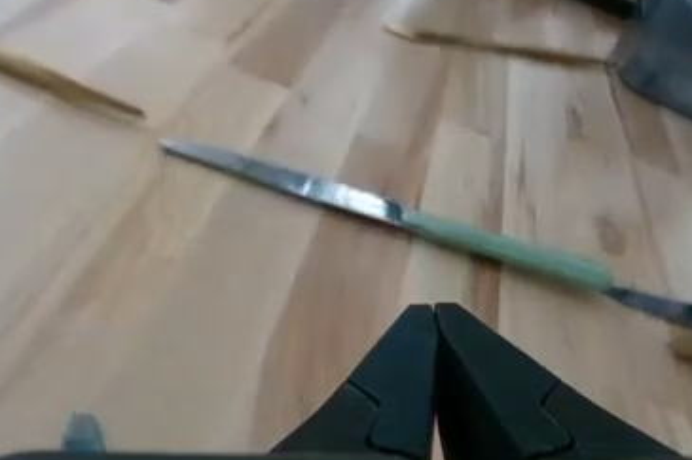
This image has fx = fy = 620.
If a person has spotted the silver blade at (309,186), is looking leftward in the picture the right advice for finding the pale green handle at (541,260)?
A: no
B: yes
A: no
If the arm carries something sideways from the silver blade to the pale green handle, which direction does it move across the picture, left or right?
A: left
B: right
B: right
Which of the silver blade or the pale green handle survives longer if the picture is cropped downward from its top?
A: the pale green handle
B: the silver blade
A: the pale green handle
